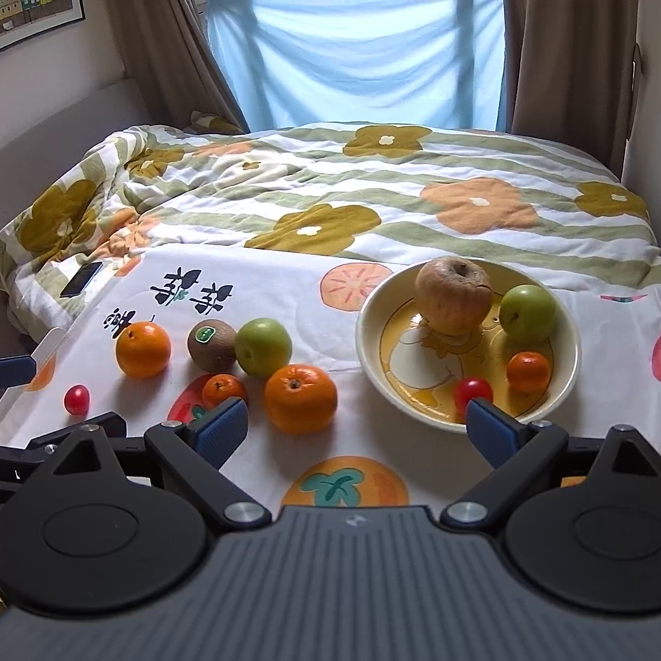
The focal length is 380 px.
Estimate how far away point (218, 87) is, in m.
1.48
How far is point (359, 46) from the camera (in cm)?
130.3
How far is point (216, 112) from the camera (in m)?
1.59
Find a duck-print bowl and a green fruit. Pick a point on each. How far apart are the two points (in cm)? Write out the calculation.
Duck-print bowl: at (415, 365), depth ≈ 33.1 cm
Green fruit: at (262, 340), depth ≈ 31.6 cm
Difference in the image plane ≈ 13.4 cm
Depth difference = 33.1 - 31.6 = 1.5 cm
Distance = sqrt(difference in the image plane^2 + depth difference^2) = sqrt(13.4^2 + 1.5^2) = 13.5 cm
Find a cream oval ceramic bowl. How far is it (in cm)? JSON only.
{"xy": [395, 290], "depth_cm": 37.5}
